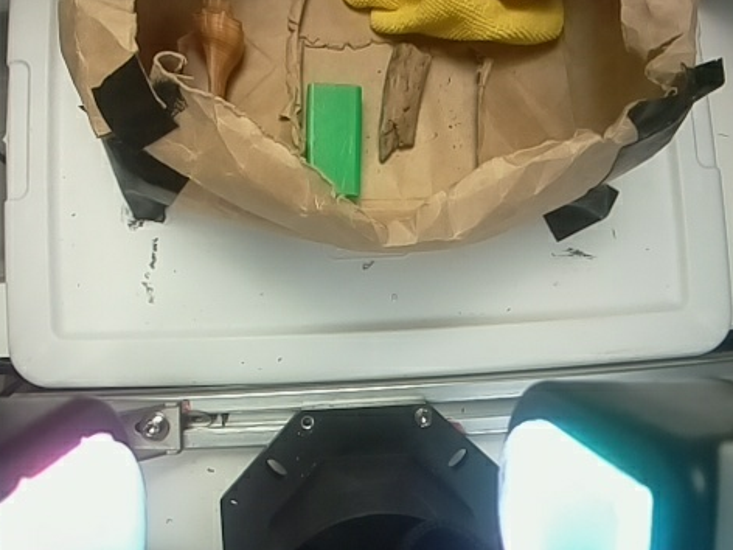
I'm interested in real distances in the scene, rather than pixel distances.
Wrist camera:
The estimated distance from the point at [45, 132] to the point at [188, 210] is 9.8cm.
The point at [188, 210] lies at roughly 27.7cm from the camera.
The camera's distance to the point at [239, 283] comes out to 28.0cm.
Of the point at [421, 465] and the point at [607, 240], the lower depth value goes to the point at [421, 465].
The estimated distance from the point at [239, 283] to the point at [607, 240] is 21.0cm.
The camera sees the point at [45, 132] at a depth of 27.0cm.
